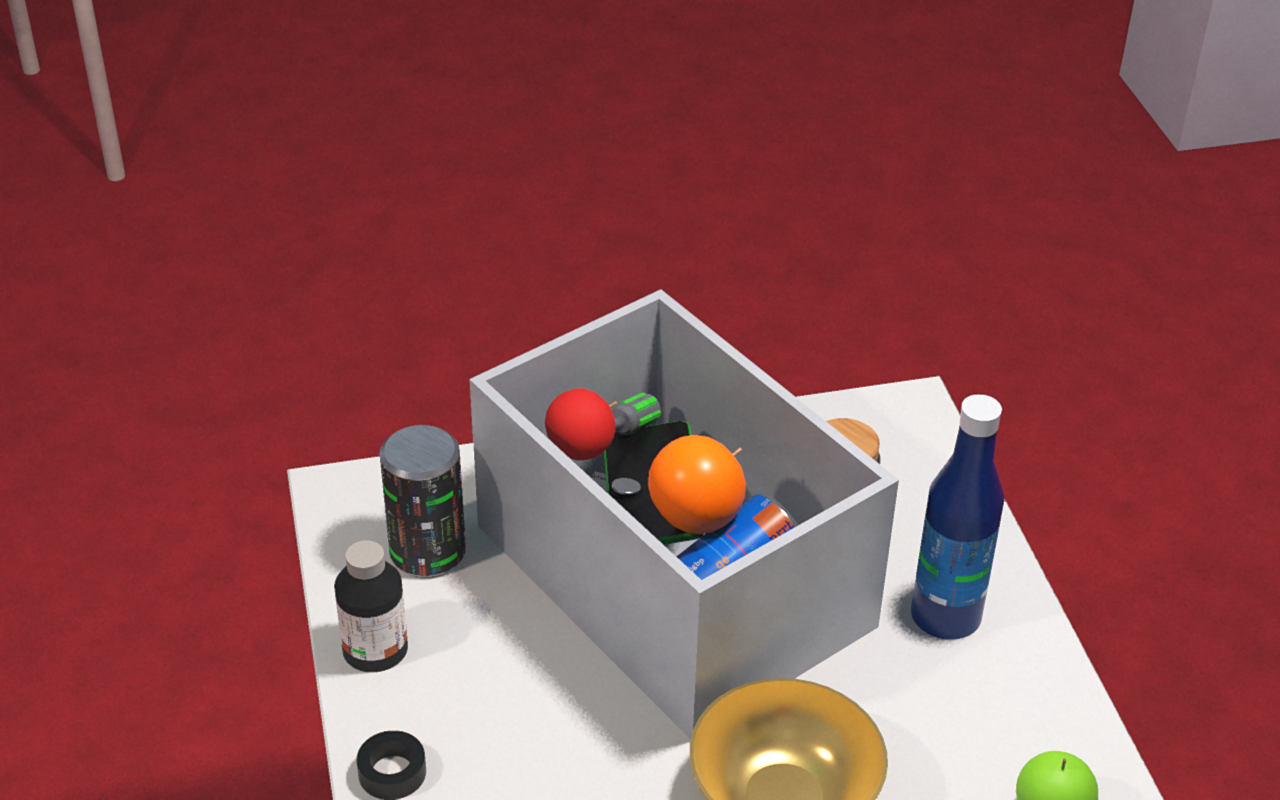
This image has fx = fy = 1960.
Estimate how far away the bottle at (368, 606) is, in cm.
157.4
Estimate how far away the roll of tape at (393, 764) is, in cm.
149.9
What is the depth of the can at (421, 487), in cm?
172.6
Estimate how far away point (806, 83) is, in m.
3.422
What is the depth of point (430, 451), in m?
1.618
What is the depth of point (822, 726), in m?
1.532
